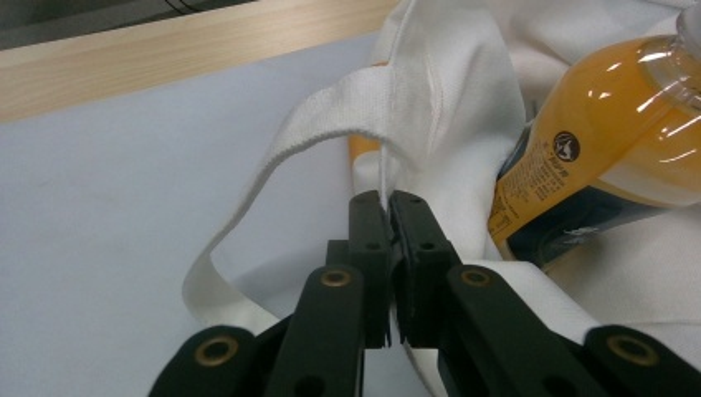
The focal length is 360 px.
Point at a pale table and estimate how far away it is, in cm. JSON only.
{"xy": [100, 205], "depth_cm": 21.5}
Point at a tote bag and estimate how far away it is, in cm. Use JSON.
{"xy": [462, 106], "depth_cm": 16.5}
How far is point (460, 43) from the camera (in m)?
0.160
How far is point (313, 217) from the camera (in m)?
0.224
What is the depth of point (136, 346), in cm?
18.4
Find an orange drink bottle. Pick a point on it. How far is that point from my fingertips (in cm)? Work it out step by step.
Where the fingertips would meet: pixel (381, 222), depth: about 11.4 cm
Orange drink bottle: pixel (610, 141), depth: about 11.2 cm
Forward = object depth - fingertip depth = 11.2 - 11.4 = -0.2 cm
Right of the fingertips: about 7.2 cm
Down from the fingertips: about -2.5 cm
Distance = sqrt(forward^2 + right^2 + down^2) = sqrt((-0.2)^2 + 7.2^2 + (-2.5)^2) = 7.6 cm
